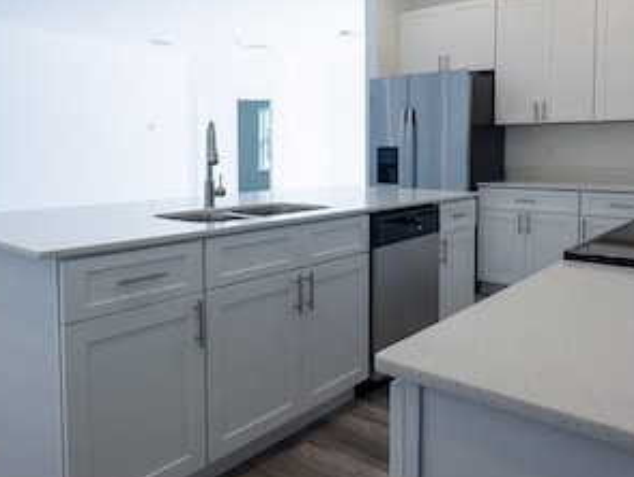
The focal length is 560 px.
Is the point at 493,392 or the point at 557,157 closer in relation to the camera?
the point at 493,392

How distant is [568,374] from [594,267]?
2.07ft

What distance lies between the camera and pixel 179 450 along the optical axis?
6.18 ft

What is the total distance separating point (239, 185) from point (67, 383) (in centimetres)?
805

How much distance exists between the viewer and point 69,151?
758 centimetres

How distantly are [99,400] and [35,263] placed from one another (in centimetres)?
43

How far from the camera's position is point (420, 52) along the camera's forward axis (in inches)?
179

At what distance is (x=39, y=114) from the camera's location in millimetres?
7204

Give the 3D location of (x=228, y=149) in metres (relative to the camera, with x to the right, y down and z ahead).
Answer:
(-1.52, -1.58, 9.43)

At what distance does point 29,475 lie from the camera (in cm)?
177

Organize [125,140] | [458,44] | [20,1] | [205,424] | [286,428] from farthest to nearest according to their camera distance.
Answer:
[125,140] > [20,1] > [458,44] > [286,428] > [205,424]

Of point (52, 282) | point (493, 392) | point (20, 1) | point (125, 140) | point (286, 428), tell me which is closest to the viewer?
point (493, 392)

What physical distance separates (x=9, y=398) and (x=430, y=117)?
10.9 ft

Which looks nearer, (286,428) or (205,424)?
(205,424)

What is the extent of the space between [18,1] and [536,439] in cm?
668

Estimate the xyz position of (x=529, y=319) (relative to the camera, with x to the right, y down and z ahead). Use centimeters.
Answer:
(34, 12, 91)

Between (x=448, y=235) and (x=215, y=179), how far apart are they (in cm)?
144

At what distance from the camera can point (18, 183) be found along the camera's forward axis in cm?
711

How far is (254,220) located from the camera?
202 cm

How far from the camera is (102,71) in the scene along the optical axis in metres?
7.72

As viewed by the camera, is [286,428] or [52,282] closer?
[52,282]

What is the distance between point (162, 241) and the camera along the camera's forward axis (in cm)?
171

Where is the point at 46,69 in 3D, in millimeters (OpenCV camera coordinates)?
(-3603, -2274, 7179)
